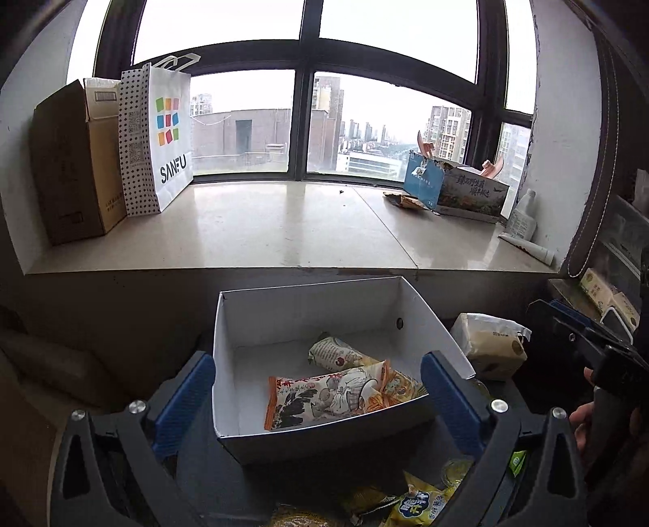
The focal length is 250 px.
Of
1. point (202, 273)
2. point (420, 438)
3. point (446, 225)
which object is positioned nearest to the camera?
point (420, 438)

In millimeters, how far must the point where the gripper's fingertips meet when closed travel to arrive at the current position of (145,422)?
94

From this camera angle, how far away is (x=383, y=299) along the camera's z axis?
0.406 metres

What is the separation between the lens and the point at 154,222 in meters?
0.482

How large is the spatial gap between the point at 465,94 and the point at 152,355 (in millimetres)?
1306

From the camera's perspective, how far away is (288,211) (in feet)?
1.842

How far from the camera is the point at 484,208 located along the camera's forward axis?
0.683m

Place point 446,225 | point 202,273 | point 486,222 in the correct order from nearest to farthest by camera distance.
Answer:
point 202,273, point 446,225, point 486,222

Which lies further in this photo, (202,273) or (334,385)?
(202,273)

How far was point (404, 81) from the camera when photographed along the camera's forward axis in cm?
62.8

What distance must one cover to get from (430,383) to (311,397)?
22.1 centimetres

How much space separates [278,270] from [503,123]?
1050 mm

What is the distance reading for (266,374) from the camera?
13.93 inches

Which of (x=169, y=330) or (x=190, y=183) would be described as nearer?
(x=169, y=330)

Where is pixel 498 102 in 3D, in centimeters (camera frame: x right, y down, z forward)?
(71.3, -71.2, 60.4)

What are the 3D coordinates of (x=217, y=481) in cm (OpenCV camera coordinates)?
(-12.7, 24.8, 21.4)

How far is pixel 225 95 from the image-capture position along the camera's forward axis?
62.5 cm

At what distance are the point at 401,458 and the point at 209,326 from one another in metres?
0.376

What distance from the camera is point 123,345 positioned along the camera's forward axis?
420 millimetres

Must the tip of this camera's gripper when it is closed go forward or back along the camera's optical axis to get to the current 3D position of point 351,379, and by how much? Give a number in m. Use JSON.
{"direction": "forward", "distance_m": 0.156}

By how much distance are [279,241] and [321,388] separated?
26.3 cm

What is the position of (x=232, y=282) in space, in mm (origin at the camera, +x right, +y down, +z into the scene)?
(-135, 2, 370)

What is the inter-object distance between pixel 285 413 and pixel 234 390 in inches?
3.13

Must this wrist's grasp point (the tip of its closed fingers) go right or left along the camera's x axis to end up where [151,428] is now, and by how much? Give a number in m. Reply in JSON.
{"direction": "left", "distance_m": 0.054}

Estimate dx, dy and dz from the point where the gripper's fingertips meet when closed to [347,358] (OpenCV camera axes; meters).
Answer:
(0.037, 0.072, 0.198)

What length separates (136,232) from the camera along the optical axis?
0.436 meters

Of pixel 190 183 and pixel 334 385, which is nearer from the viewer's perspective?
pixel 334 385
